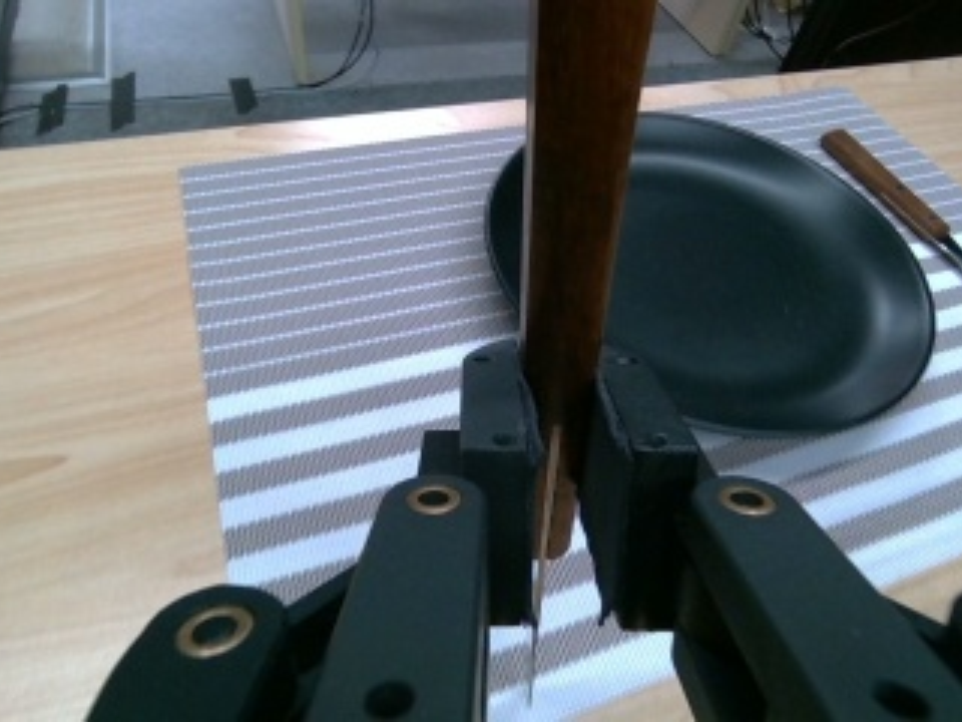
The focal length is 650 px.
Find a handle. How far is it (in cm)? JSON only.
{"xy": [840, 142], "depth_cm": 40.4}
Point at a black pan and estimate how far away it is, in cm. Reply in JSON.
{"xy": [771, 305], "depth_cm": 31.3}
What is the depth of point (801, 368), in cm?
29.1
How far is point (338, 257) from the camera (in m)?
0.311
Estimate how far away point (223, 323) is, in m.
0.280
